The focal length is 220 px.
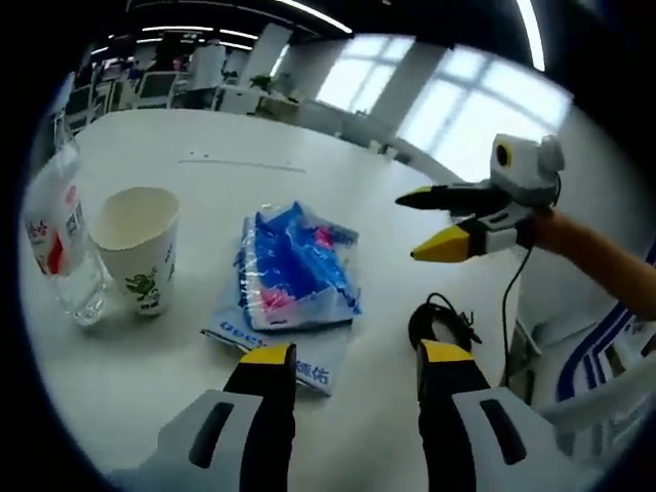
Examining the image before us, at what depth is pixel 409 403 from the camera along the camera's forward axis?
0.538ft

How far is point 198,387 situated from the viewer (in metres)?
0.10

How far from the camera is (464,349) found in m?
0.24

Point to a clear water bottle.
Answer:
(62, 246)

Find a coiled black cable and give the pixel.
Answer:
(443,319)

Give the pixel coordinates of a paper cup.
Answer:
(136, 246)

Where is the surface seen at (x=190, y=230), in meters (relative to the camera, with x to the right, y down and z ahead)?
(-0.180, -0.024, 0.197)

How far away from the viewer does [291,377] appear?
0.08m

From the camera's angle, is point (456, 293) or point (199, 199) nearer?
point (199, 199)

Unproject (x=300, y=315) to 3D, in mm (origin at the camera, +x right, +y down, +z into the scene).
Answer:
(-38, 50, 162)

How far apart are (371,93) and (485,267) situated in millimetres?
3304

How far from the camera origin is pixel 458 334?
10.60 inches

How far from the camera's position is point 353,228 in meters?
0.37

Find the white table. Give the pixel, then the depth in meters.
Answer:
[205, 174], 0.289 meters

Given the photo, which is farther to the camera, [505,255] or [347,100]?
[347,100]

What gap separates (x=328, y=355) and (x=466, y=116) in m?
2.71

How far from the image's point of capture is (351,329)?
208mm

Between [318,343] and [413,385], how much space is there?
0.11 m

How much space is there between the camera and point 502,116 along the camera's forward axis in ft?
5.10

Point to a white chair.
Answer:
(605,410)

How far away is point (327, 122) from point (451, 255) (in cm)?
230.4

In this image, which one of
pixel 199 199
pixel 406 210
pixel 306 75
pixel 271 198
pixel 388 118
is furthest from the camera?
pixel 306 75

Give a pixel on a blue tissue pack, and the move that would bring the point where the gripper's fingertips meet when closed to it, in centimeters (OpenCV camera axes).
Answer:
(297, 269), offset (-4.3, -3.5, 6.6)
